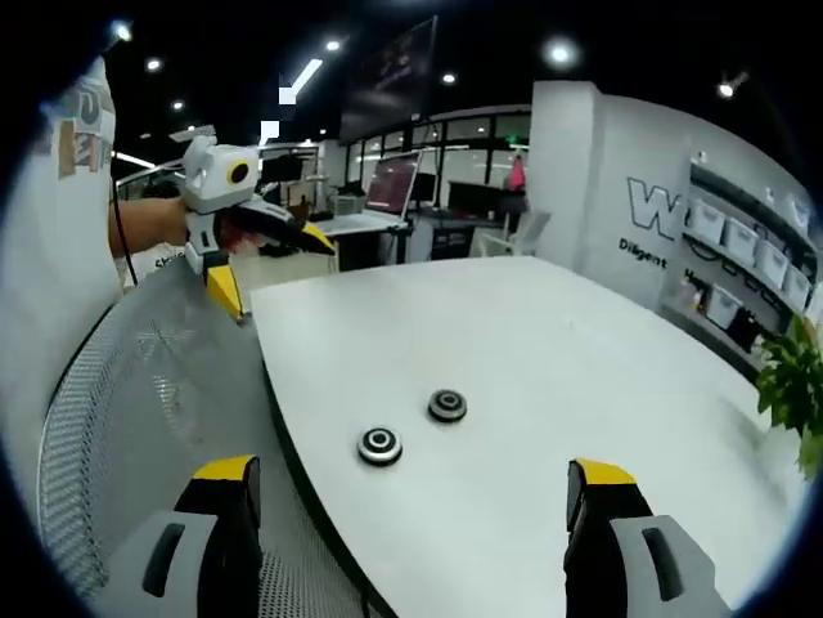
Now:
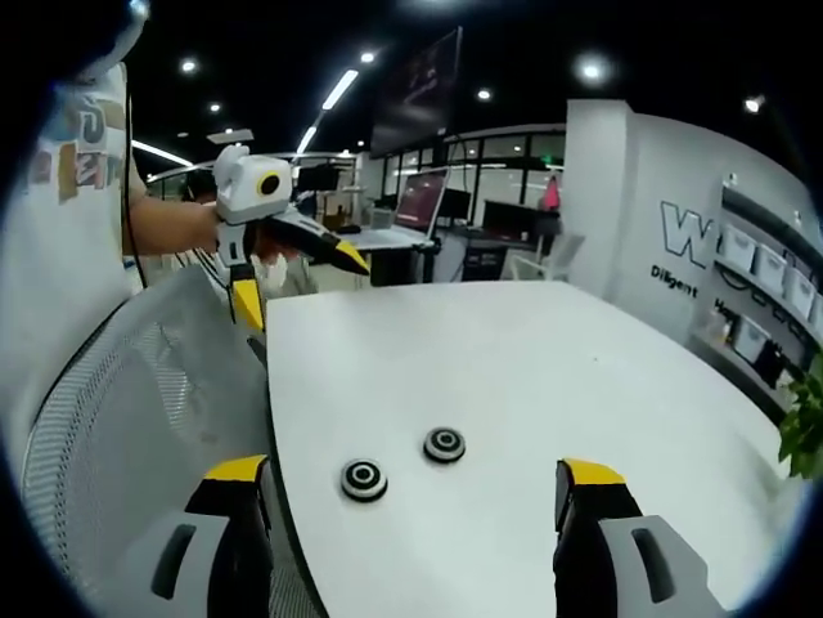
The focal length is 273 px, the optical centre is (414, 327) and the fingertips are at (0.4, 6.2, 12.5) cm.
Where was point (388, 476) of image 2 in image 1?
[402, 439]
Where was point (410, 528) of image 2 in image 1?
[430, 487]
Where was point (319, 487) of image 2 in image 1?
[338, 455]
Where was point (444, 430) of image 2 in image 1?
[446, 392]
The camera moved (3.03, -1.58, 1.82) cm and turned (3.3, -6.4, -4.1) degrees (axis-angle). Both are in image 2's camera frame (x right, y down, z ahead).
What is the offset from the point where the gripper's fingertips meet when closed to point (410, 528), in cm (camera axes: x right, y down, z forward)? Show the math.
In image 1: (430, 487)
Lens distortion: large, but it mostly cancels out here
Corrected for the turn = (430, 487) rotated by (-3.3, 6.4, 4.1) degrees = (449, 513)
Shift in x = 449 - 410 = 39 px
Pixels from centre = 449 - 414 = 35 px
Depth = (focal length * move right - pixels from centre * move ahead) / shift = (273 * 3.03 - 35 * 1.82) / 39 = (827.19 - 63.7) / 39 = 763.49 / 39 = 19.6 cm
Right of the camera ~ -0.3 cm
Down from the camera ~ 18.1 cm
From the fingertips = (right, down, depth) - fingertips = (-0.3, 18.1, 19.6) - (0.4, 6.2, 12.5) = (-0.7, 11.9, 7.1) cm
Between the fingers? no
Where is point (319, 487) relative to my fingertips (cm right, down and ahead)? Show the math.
In image 1: (338, 455)
Lens distortion: too large to triangulate
Depth ~ 21.2 cm
Right of the camera ~ -8.9 cm
Down from the camera ~ 15.0 cm
From the fingertips = (right, down, depth) - fingertips = (-8.9, 15.0, 21.2) - (0.4, 6.2, 12.5) = (-9.3, 8.8, 8.7) cm
Between the fingers? no
